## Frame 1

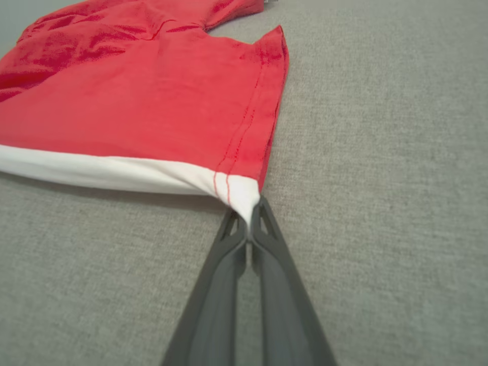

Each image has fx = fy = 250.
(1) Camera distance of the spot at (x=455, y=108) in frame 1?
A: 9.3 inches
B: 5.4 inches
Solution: B
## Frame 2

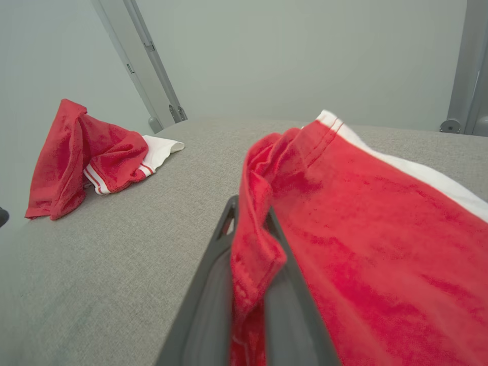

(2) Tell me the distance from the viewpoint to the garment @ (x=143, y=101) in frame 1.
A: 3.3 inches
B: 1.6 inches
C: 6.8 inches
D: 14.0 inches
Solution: C
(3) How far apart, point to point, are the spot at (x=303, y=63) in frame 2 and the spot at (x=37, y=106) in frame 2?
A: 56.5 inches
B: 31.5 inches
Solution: B
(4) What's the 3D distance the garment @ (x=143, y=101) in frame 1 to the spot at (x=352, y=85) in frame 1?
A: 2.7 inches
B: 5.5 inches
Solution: B
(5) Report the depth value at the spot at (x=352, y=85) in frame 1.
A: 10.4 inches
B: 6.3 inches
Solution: B
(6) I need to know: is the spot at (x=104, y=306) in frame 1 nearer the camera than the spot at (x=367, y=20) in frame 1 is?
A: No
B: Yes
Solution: B
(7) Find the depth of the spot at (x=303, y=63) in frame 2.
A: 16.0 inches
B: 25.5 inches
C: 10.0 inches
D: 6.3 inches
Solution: B
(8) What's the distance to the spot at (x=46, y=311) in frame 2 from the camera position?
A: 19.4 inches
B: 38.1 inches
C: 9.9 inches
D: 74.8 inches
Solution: C
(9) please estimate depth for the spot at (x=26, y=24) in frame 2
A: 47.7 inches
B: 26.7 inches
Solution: B
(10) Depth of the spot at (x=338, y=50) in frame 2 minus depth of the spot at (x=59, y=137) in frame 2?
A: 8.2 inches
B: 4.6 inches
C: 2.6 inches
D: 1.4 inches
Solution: A
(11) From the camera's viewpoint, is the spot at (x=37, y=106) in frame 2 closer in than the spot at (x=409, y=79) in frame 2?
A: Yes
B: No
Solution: B
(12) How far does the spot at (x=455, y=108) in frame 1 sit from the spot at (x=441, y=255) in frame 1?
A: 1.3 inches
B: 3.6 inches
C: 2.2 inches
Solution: B
